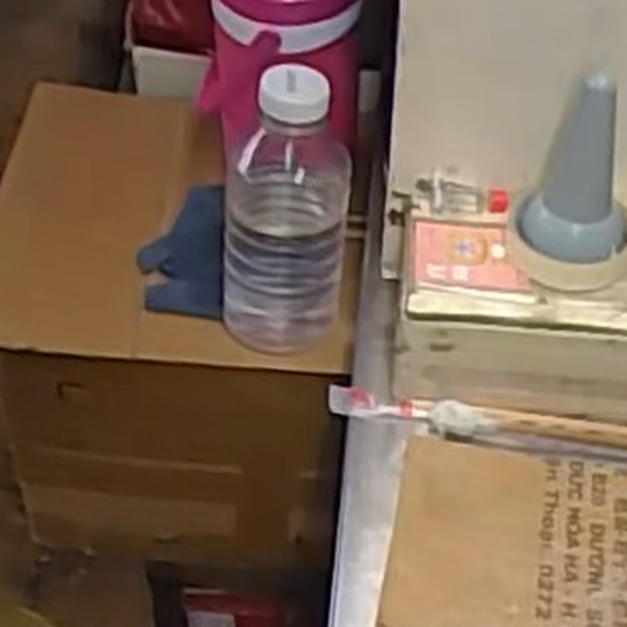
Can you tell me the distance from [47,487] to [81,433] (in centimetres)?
8.7

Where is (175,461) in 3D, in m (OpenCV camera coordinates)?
(-0.122, 0.131, 1.096)

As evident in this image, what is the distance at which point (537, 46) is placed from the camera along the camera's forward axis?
0.772 metres

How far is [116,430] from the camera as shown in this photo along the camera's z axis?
1.092 meters

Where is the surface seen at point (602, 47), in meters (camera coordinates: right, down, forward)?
(0.178, -0.164, 0.763)

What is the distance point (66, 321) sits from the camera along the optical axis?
101.3 cm

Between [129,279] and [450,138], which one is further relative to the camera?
[129,279]

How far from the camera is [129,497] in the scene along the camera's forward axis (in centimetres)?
114.2

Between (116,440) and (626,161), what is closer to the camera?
(626,161)

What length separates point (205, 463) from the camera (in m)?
1.102

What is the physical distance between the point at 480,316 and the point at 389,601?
190 mm

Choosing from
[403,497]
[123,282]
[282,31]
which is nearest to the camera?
[403,497]

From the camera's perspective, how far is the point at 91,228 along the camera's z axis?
1.131 m

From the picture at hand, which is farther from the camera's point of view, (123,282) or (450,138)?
(123,282)

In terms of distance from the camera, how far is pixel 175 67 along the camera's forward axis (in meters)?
1.222

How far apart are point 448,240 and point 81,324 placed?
325 mm

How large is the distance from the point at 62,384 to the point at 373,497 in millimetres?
370

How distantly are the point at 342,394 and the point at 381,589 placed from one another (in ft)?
0.507

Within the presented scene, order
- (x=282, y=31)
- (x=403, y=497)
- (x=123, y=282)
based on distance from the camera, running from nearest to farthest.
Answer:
1. (x=403, y=497)
2. (x=282, y=31)
3. (x=123, y=282)

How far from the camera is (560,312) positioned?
797 millimetres

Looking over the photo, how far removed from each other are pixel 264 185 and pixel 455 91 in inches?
7.85

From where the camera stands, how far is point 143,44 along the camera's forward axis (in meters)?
1.250

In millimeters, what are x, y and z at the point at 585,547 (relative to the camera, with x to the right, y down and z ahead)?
(170, 146, 763)
